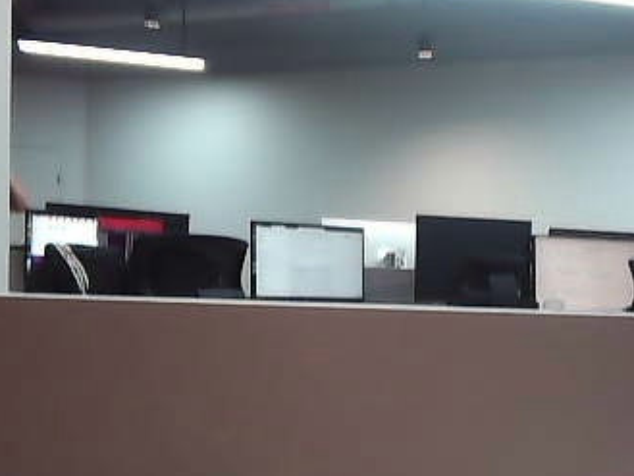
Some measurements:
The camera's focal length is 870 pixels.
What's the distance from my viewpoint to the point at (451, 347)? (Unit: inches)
32.8 inches.

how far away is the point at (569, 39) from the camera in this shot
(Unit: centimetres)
503.8 centimetres.

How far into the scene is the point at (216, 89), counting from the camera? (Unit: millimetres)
5371 millimetres.

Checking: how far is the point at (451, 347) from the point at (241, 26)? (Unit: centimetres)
479.0 centimetres.

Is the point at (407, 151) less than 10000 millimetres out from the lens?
Yes.

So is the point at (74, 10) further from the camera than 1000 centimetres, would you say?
No.

